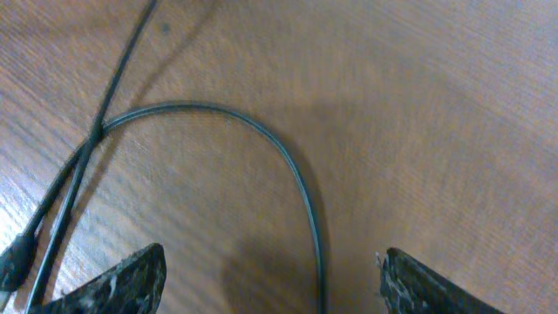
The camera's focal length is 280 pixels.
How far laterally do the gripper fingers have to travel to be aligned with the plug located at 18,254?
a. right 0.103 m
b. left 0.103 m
b

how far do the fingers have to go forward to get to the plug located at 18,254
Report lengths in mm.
14 mm.

